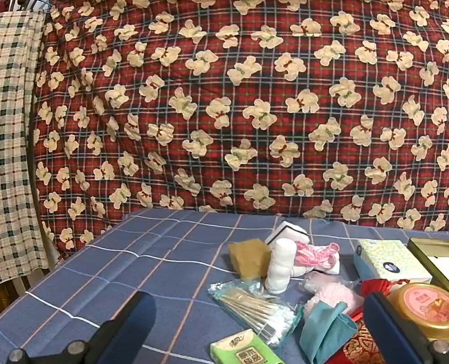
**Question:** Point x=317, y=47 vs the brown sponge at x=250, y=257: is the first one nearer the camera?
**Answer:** No

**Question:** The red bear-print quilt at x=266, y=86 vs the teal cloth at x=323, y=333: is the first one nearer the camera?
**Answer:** No

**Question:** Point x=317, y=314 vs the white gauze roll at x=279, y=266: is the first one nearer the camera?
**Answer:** Yes

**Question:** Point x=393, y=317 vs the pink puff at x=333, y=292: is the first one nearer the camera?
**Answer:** Yes

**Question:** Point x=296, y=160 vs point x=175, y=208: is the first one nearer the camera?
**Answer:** Yes

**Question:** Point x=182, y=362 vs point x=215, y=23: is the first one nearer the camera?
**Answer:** Yes

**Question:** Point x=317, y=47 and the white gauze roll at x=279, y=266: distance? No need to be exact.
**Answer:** Approximately 51 cm

